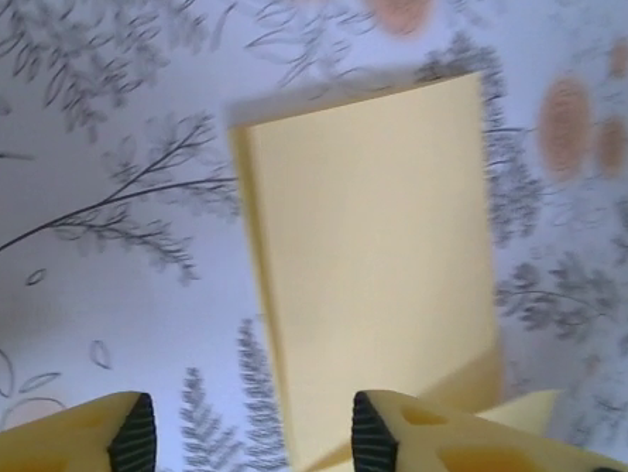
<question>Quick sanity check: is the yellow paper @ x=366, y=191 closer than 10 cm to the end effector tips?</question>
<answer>Yep.</answer>
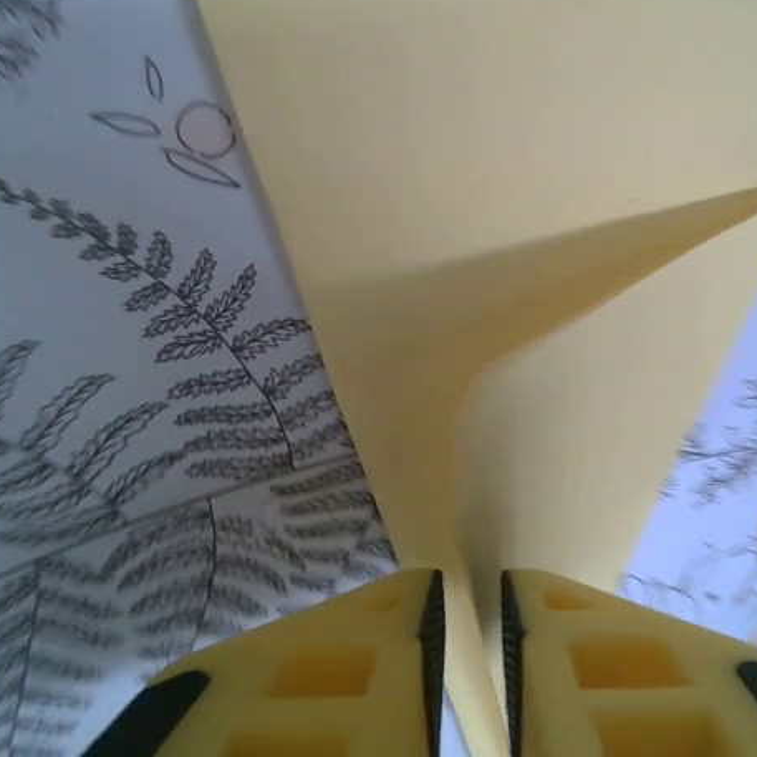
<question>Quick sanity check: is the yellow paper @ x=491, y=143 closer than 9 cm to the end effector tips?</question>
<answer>Yep.</answer>
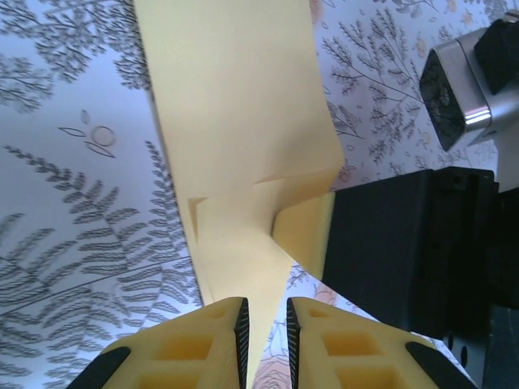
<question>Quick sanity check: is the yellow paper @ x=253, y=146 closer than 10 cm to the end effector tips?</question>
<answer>Yep.</answer>
